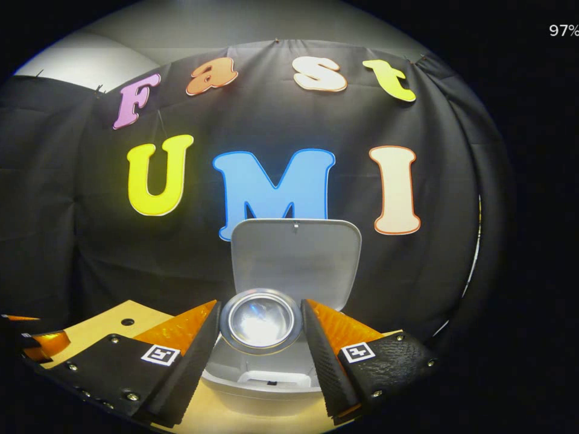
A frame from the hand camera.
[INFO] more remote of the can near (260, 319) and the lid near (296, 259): lid
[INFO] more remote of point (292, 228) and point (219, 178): point (219, 178)
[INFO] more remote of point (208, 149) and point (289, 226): point (208, 149)
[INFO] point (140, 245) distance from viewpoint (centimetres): 53
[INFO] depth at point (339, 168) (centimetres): 53
